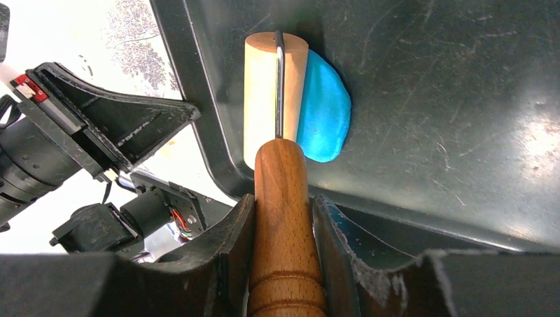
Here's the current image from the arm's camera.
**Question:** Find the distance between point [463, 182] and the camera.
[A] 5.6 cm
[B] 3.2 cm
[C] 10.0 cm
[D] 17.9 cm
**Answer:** D

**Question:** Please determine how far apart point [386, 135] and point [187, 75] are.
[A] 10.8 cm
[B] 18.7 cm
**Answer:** B

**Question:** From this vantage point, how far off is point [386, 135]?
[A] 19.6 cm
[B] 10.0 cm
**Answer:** A

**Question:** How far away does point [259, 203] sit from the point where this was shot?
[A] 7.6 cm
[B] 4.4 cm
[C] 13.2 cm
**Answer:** C

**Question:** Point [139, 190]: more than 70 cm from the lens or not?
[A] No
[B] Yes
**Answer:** A

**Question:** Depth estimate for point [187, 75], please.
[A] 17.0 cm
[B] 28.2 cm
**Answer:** B

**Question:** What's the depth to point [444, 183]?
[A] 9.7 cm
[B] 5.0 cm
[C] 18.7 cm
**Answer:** C

